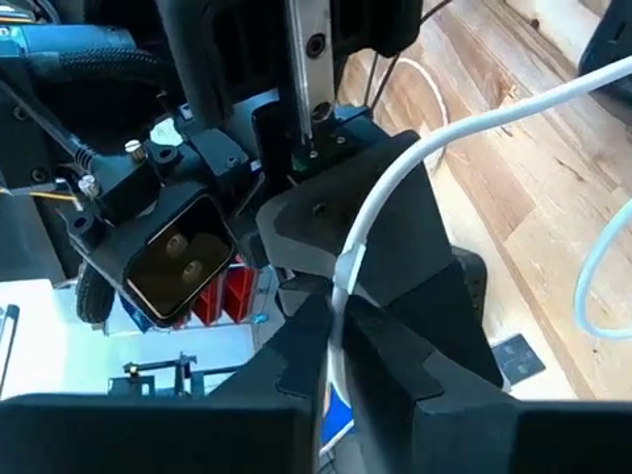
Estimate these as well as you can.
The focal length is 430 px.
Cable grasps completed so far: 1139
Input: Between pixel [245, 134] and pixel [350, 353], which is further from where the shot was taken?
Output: Pixel [245, 134].
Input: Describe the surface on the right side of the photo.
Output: It is a light brown surface with a wood-plank look.
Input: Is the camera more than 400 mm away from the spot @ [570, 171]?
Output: Nope.
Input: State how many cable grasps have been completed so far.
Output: So far, 1139 cable grasps have been completed.
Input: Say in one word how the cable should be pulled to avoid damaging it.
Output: Gently
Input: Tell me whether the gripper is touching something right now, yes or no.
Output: Yes, its dark fingers are closed around part of a cable.
